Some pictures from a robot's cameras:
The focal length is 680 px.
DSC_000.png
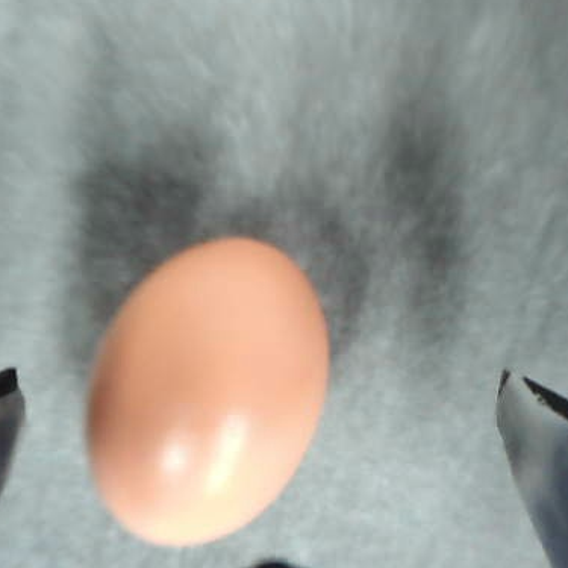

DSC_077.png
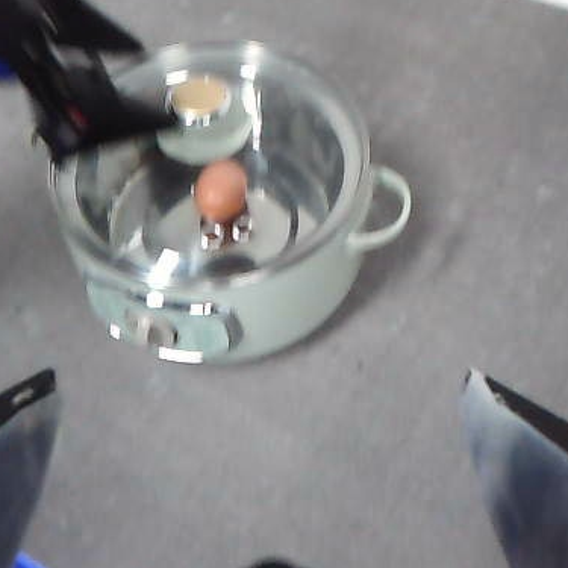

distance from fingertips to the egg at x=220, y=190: 43 cm
